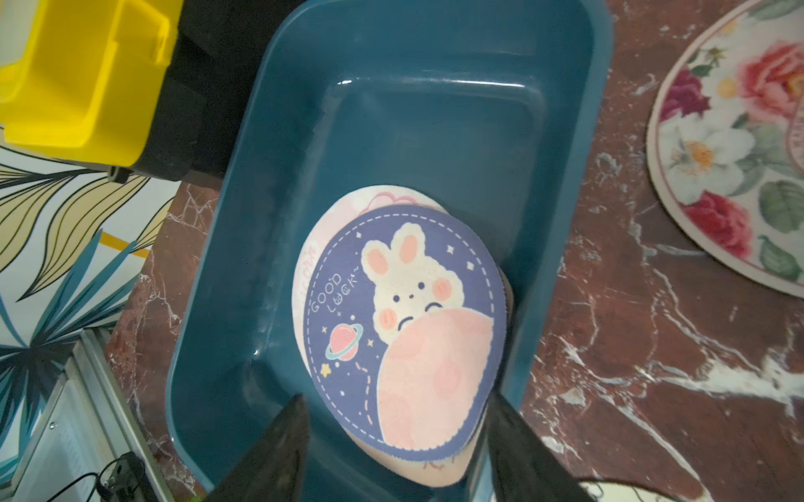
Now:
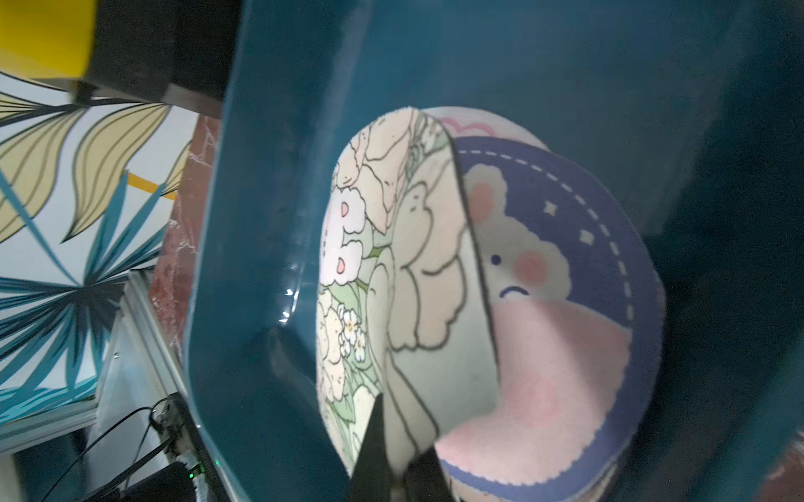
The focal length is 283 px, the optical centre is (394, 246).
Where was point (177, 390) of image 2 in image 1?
[131, 450]
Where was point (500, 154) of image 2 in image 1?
[419, 216]
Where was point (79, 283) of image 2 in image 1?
[26, 343]
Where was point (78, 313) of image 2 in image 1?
[16, 378]
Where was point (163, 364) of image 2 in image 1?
[116, 425]
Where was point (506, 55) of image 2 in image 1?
[422, 155]
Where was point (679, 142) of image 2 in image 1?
[515, 209]
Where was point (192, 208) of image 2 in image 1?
[167, 263]
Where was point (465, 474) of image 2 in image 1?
[408, 449]
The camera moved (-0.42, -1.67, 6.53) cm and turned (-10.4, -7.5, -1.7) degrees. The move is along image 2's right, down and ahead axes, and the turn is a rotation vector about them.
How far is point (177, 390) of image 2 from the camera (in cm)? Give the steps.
In image 1: (131, 450)
Lens distortion: small, but non-square pixels can throw off triangulation
Depth ~ 36.5 cm
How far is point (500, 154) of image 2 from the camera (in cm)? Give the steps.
In image 1: (419, 216)
Lens distortion: small
Without the rotation = (419, 216) rotated by (10.4, 7.5, 1.7) degrees = (460, 163)
Parallax in x = 460 - 500 = -40 px
Pixels from centre = 460 - 394 = 66 px
Depth = (focal length * move right - pixels from centre * move ahead) / parallax = (283 * (-0.42) - 66 * 6.53) / (-40) = (-118.86 - 430.98) / (-40) = -549.84 / (-40) = 13.7 cm
